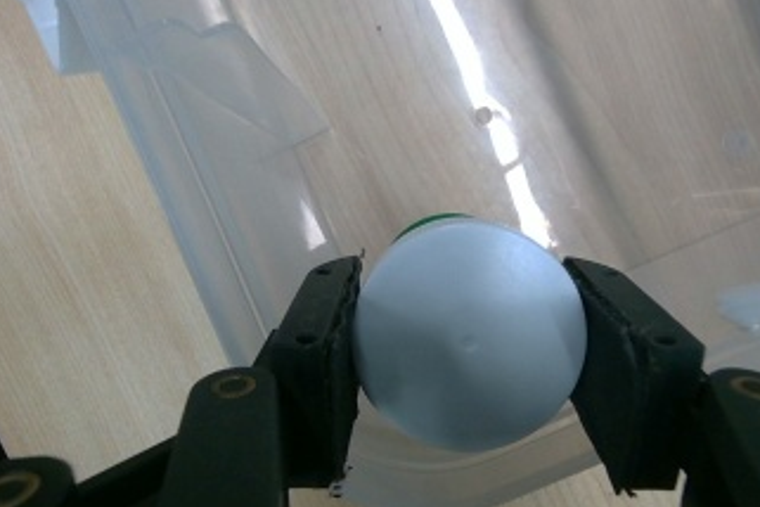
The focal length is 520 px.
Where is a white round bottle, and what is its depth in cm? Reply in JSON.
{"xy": [465, 330], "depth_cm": 8.3}
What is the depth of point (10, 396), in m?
0.198
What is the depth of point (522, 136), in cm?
18.5
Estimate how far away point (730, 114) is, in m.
0.183
